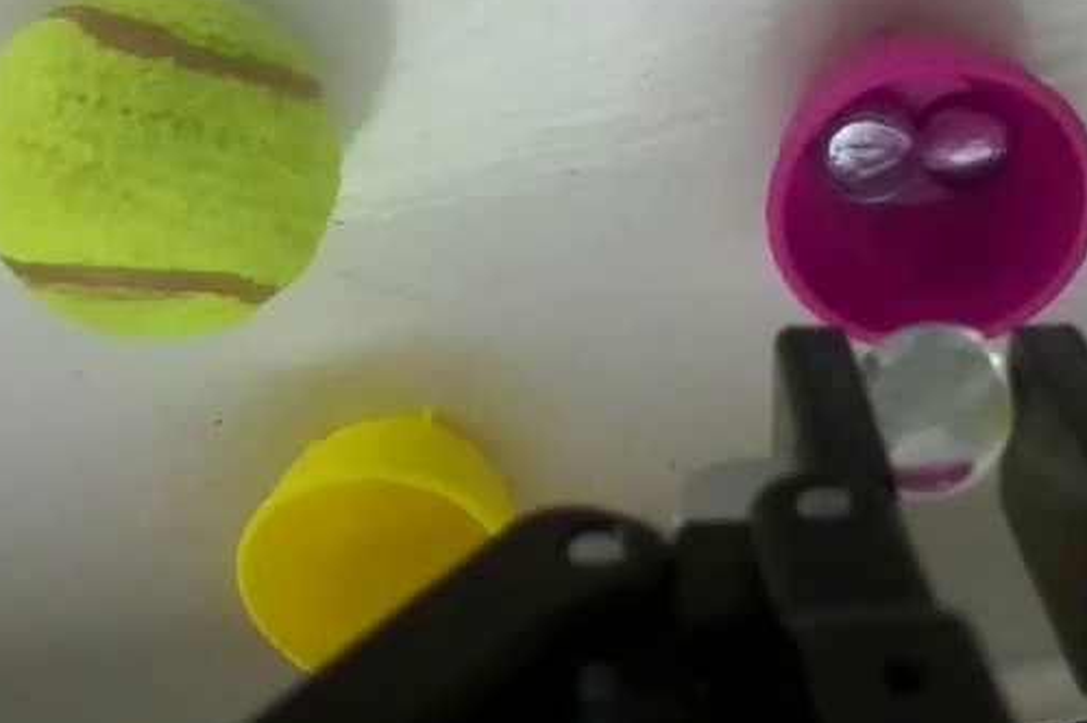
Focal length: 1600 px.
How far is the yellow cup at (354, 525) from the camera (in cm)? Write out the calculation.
Real size ≈ 5.9 cm
Edge pixels: (245, 608), (472, 438)
Size in pixels = √((472 - 245)² + (608 - 438)²) = 284 px
Distance = focal length × real size / size in pixels = 1600 × 5.9 / 284 = 33.2 cm
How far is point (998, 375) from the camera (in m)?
0.18
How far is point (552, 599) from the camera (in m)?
0.11
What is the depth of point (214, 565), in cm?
37.2
